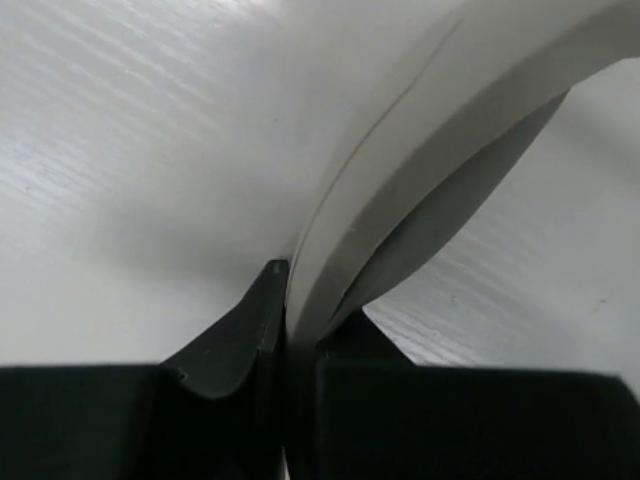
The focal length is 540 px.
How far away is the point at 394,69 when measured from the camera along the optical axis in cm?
13.3

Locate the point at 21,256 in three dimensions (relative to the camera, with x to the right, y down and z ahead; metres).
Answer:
(-0.082, 0.004, 0.148)

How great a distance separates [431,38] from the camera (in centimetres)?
12.8

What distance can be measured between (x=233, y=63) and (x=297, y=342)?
0.07 metres

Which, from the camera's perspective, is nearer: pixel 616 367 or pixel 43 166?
pixel 43 166

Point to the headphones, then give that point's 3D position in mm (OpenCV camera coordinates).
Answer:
[508,49], at (26, -26, 71)

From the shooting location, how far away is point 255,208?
0.479ft

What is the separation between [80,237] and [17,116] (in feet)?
0.11

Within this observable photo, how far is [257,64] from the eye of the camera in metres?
0.13

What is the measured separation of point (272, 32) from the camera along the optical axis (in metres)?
0.13

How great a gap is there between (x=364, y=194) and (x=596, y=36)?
0.04 metres

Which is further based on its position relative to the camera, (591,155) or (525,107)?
(591,155)

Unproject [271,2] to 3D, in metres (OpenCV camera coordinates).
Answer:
(-0.012, -0.058, 0.128)

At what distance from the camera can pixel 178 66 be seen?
13.2 centimetres

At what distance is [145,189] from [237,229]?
0.086ft

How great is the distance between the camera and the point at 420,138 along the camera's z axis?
74 millimetres

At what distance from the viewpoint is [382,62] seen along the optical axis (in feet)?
0.44

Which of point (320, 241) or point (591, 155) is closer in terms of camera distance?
point (320, 241)
